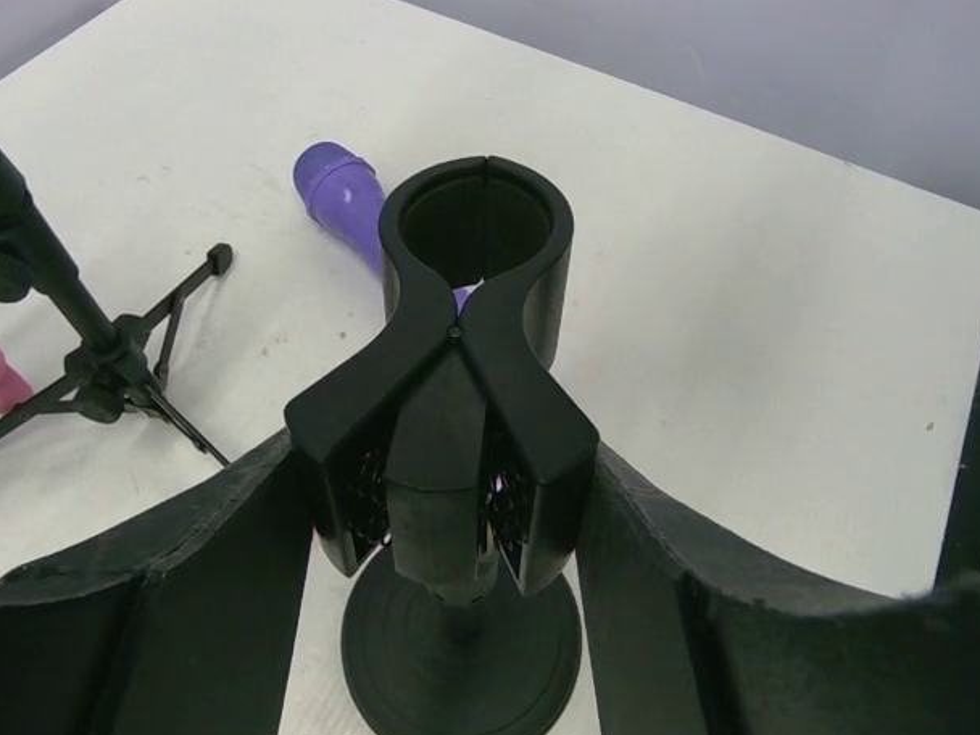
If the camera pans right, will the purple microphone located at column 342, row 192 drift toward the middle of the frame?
No.
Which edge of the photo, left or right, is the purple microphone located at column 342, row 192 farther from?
Right.
